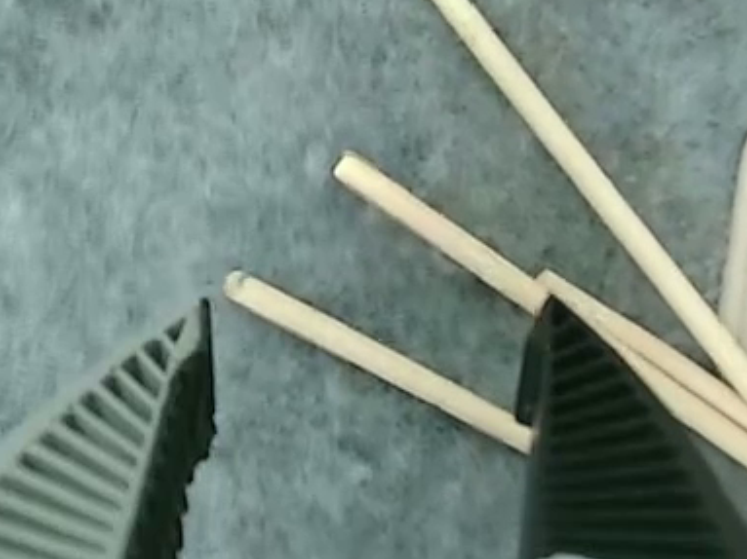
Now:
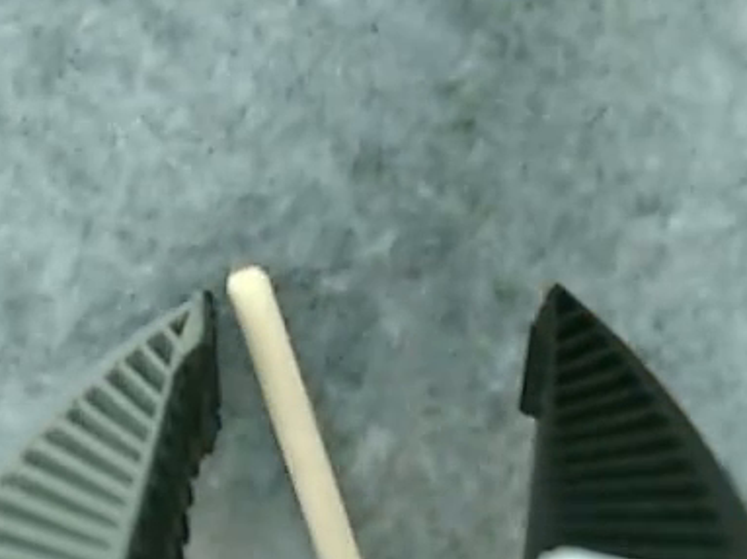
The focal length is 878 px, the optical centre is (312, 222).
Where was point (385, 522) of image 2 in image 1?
[577, 98]
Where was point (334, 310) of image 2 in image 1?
out of view
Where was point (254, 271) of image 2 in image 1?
out of view
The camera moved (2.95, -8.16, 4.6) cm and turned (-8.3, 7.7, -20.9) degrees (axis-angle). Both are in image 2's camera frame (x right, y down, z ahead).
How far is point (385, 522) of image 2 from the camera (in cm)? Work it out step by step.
In image 1: (577, 98)
Lens distortion: small
Corrected for the turn = (577, 98) rotated by (8.3, -7.7, 20.9) degrees = (508, 56)
Disparity in y = 56 - 522 = -466 px
Pixels from centre = 56 - 222 = -166 px
Depth = (focal length × move down - pixels from centre × move ahead) / disparity = (878 × (-8.16) - (-166) × 4.6) / (-466) = (-7164.48 - (-763.6)) / (-466) = -6400.88 / (-466) = 13.7 cm
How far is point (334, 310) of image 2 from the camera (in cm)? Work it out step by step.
In image 1: out of view, so can't triangulate
Depth ≈ 13.2 cm
